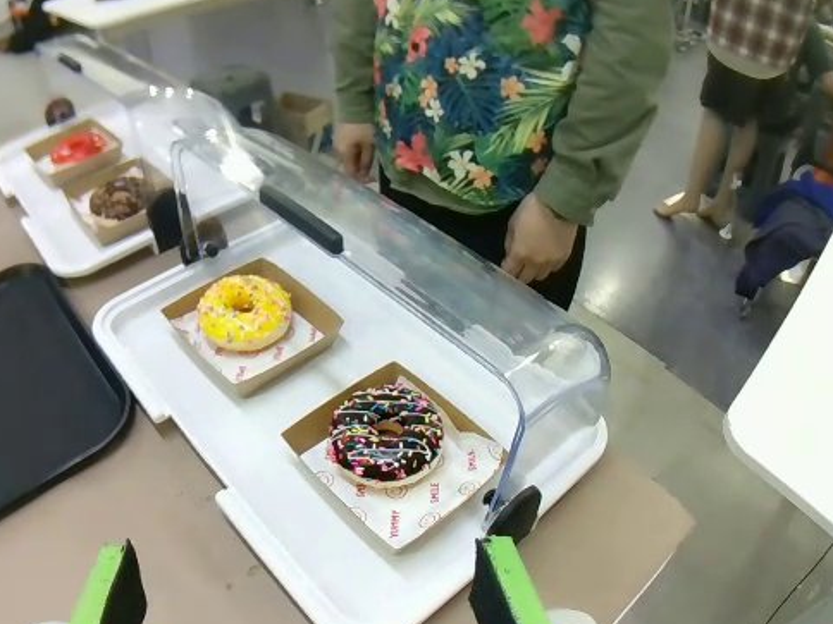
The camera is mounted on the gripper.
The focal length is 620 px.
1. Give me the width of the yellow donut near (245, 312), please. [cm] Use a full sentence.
To grasp the yellow donut near (245, 312), the gripper must open about 9.3 cm.
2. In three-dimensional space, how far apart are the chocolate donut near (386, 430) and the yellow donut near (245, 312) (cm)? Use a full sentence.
The chocolate donut near (386, 430) and the yellow donut near (245, 312) are 21.1 cm apart.
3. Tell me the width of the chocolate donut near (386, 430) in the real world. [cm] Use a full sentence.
The real width of the chocolate donut near (386, 430) is roughly 9.0 cm.
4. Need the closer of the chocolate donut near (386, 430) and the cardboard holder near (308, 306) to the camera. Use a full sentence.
Of the cardboard holder near (308, 306) and the chocolate donut near (386, 430), the one nearer the lens is the chocolate donut.
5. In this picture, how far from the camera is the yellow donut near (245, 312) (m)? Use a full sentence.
The yellow donut near (245, 312) is at a depth of 0.622 m.
